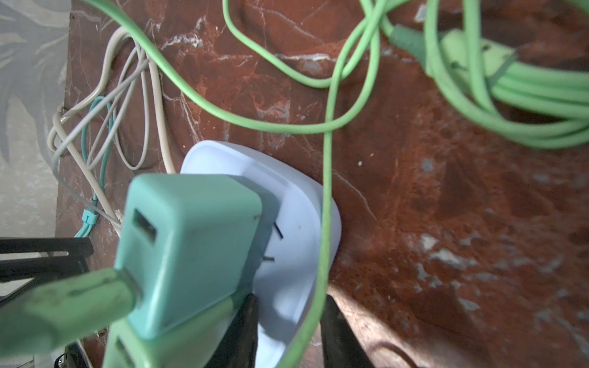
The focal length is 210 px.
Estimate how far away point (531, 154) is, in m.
0.07
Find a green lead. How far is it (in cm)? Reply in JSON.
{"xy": [63, 302], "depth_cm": 4.6}
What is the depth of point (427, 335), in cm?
8.9
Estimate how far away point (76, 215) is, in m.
0.31
